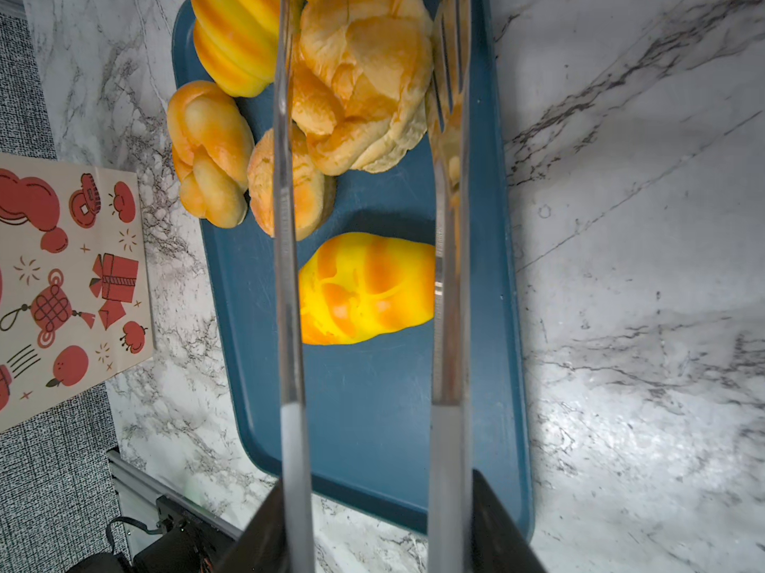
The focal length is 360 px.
(1) how much to nudge the hand left or right for the blue tray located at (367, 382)
I need it in m. Leave out the unit. Use signs: + is right.
Solution: -0.01
(2) Tell me the along-axis distance from the gripper's tips to the blue tray. I need it in m. Leave out the unit.
Solution: 0.13
(3) Tell the distance of the fingers tips to the round bun located at (364, 51). I need it in m. Leave out the unit.
Solution: 0.15
